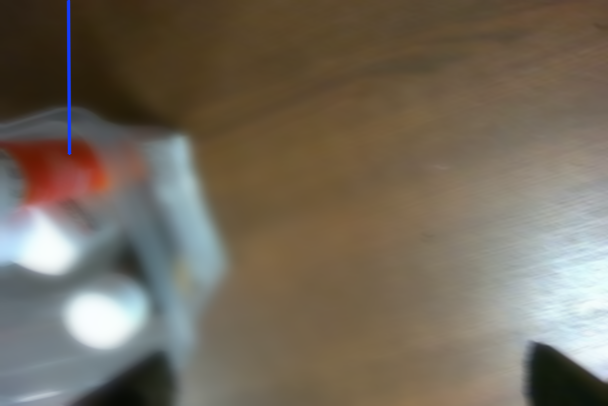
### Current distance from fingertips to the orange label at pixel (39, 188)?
The orange label at pixel (39, 188) is located 138 mm from the end effector's fingertips.

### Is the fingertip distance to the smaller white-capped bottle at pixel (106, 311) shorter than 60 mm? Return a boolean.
false

